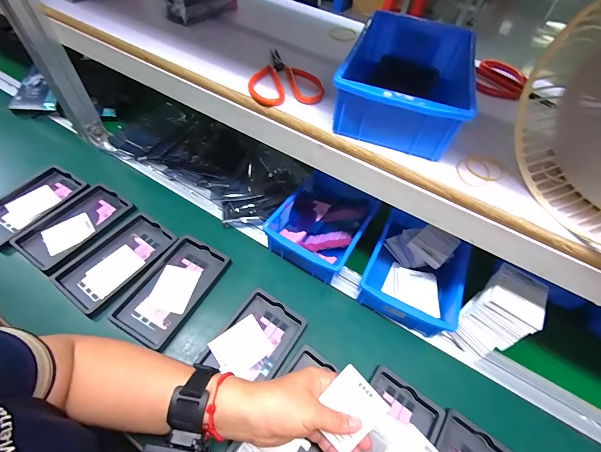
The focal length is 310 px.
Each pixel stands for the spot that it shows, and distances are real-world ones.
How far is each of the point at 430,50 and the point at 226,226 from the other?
15.57 inches

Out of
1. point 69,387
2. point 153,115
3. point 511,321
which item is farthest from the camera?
point 153,115

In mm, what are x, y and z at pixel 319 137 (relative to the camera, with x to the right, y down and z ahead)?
(22, -100, 348)

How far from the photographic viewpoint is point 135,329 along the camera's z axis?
415 millimetres

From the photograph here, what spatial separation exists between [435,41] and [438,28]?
15 millimetres

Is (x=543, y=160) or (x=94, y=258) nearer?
(x=543, y=160)

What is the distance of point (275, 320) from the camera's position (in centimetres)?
43.8

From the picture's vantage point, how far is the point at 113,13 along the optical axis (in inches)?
19.69

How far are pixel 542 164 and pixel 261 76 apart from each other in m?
0.331

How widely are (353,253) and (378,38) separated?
313 millimetres

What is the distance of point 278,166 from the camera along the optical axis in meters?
0.587

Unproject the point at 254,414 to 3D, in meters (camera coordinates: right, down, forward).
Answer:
(-0.043, 0.176, 0.286)

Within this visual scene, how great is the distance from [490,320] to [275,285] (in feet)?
0.965

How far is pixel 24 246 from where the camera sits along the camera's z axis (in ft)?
1.561

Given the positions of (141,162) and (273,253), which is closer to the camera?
(273,253)

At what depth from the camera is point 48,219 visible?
495 mm

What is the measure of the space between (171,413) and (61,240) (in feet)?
1.185

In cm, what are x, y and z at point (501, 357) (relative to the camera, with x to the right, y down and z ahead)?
(28.4, 18.7, 43.6)

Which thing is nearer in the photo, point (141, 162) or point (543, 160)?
point (543, 160)

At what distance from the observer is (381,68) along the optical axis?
16.06 inches

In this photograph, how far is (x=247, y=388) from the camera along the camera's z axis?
303 millimetres

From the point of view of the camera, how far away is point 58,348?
312 millimetres

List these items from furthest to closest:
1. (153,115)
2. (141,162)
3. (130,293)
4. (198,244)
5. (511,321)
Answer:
(153,115) > (141,162) > (198,244) > (130,293) > (511,321)
